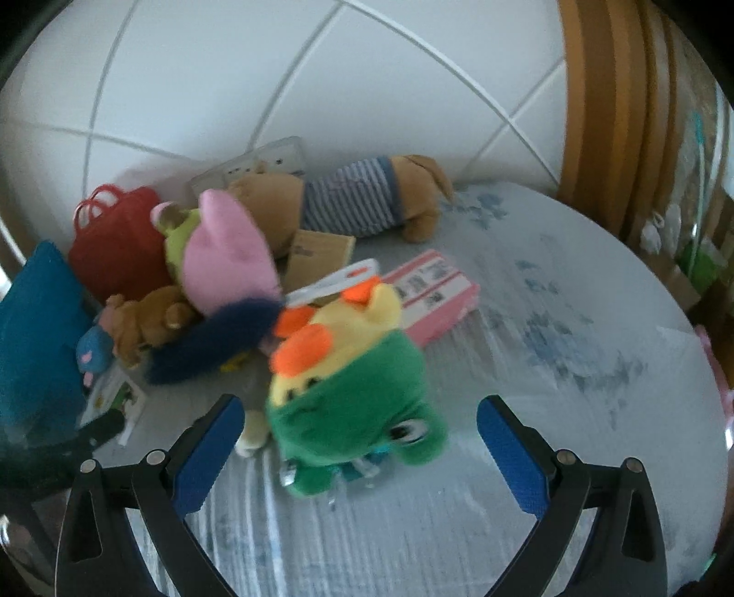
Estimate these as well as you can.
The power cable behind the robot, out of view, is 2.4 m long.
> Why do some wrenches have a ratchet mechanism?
A ratchet lets you keep turning a fastener in one direction without lifting the wrench off and repositioning it.
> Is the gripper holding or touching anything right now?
No, its two blue-padded fingers are open with nothing held between them.
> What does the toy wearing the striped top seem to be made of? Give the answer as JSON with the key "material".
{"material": "soft plush fabric"}
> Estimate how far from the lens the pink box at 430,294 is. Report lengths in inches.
Around 11.6 inches.
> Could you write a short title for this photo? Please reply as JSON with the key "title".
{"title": "Plush Toys Gathered on a Pale Tabletop"}
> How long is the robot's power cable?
2.4 m
